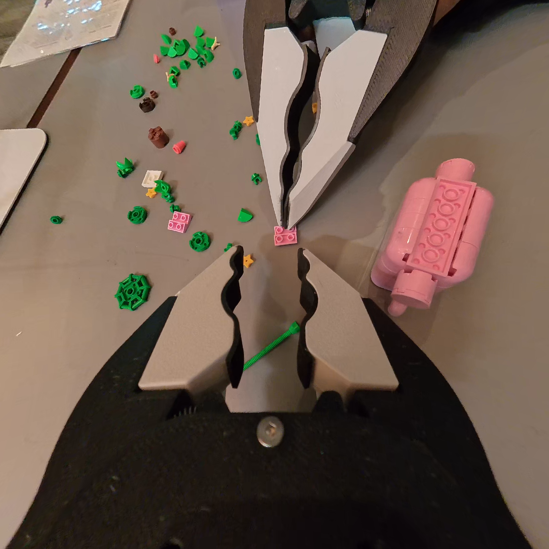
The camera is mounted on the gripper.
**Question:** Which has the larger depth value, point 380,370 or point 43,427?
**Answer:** point 43,427

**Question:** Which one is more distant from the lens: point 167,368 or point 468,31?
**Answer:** point 468,31

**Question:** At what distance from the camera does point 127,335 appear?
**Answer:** 17.4 cm

